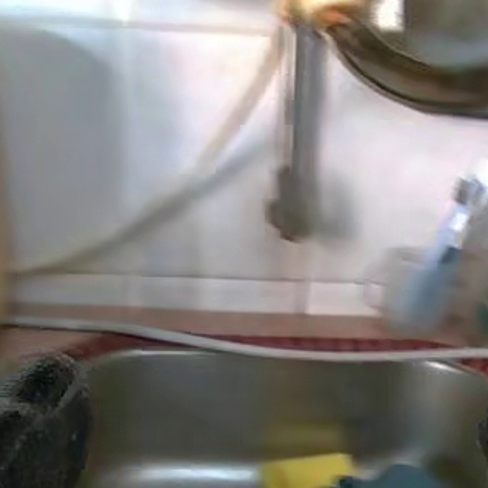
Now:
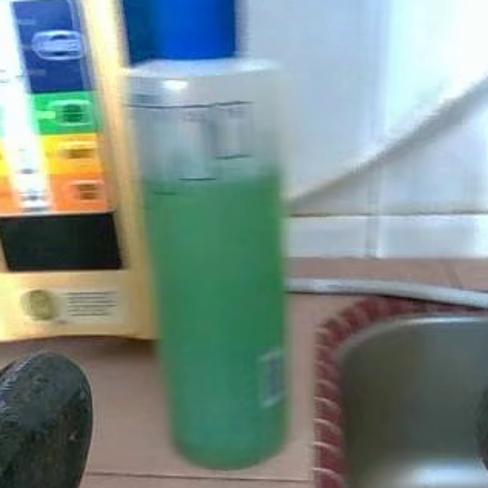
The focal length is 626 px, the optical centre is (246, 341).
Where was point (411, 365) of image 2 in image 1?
[133, 385]
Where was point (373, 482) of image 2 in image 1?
[104, 473]
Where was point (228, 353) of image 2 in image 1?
out of view
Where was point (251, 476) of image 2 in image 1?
out of view
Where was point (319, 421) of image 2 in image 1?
hidden
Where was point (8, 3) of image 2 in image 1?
out of view
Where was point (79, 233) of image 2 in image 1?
out of view
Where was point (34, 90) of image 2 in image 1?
out of view
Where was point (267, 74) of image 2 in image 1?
out of view
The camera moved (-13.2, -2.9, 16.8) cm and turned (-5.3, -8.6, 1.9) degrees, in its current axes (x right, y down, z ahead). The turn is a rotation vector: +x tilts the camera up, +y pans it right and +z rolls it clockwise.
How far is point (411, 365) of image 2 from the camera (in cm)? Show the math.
Match in image 1: (133, 385)
Lens distortion: small
Without the rotation = (133, 385) rotated by (5.3, 8.6, -1.9) degrees = (229, 329)
Shift in x = 229 - 411 = -182 px
Pixels from centre = 229 - 246 = -17 px
Depth = (focal length * move right - pixels from centre * move ahead) / shift = (626 * (-13.2) - (-17) * 16.8) / (-182) = (-8263.2 - (-285.6)) / (-182) = -7977.6 / (-182) = 43.8 cm
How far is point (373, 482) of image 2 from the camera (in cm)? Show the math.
Match in image 1: (104, 473)
Lens distortion: small
Without the rotation = (104, 473) rotated by (5.3, 8.6, -1.9) degrees = (205, 414)
Shift in x = 205 - 373 = -168 px
Pixels from centre = 205 - 246 = -41 px
Depth = (focal length * move right - pixels from centre * move ahead) / shift = (626 * (-13.2) - (-41) * 16.8) / (-168) = (-8263.2 - (-688.8)) / (-168) = -7574.4 / (-168) = 45.1 cm
